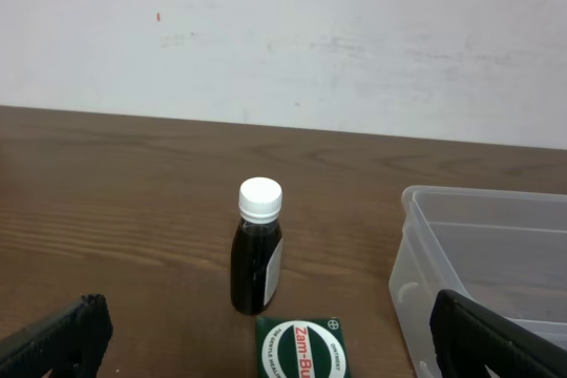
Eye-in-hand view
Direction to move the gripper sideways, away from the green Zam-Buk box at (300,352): left.
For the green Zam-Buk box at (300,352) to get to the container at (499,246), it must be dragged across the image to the right.
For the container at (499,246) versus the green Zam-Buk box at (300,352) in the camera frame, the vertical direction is up.
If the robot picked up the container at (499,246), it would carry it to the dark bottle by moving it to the left in the frame.
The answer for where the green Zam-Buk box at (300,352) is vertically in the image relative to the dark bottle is down.
